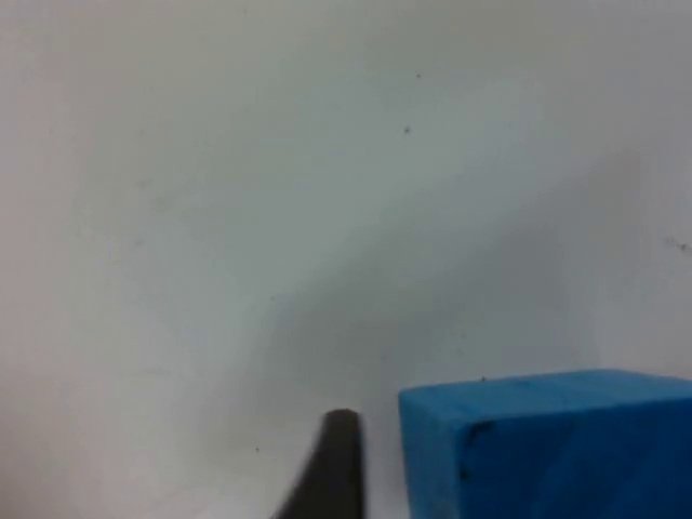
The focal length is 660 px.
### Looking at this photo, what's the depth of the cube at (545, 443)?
11.7 centimeters

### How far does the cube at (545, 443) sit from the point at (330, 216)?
6.9 centimeters

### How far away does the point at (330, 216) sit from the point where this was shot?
15.3 centimeters

